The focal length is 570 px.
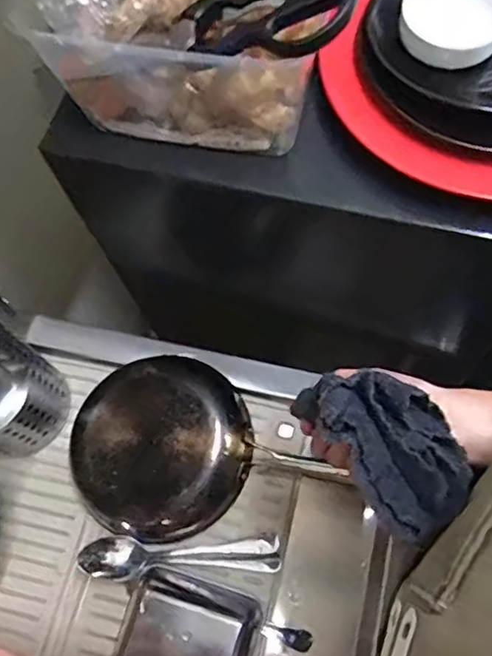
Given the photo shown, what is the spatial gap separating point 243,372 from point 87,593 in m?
0.286

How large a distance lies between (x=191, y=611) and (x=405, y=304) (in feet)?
1.274

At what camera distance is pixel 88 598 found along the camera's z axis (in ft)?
1.937

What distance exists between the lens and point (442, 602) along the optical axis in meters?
0.271

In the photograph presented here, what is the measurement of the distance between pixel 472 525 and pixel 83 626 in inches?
17.75

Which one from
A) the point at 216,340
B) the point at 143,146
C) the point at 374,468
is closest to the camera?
the point at 374,468

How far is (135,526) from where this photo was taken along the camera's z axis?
58.9cm

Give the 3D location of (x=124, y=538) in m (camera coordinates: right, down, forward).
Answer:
(-0.125, 0.221, 0.591)

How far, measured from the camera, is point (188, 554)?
1.932ft

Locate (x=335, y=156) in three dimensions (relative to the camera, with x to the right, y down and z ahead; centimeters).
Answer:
(7.0, -13.1, 44.2)

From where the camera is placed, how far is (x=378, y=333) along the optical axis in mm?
673

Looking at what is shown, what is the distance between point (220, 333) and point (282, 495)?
232mm

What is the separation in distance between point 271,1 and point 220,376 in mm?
393

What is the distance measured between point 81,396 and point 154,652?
11.74 inches

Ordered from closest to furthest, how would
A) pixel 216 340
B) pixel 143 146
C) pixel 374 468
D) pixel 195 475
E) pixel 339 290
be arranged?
1. pixel 374 468
2. pixel 143 146
3. pixel 195 475
4. pixel 339 290
5. pixel 216 340

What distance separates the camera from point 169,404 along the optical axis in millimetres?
603

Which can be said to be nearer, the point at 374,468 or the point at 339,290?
the point at 374,468

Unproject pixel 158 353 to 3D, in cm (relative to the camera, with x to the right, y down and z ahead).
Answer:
(-10.1, 3.3, 67.6)

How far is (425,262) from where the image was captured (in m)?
0.593

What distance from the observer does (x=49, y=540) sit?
2.034 ft

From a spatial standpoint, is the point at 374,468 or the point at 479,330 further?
the point at 479,330

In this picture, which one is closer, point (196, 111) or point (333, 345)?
point (196, 111)

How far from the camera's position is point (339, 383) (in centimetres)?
40.4
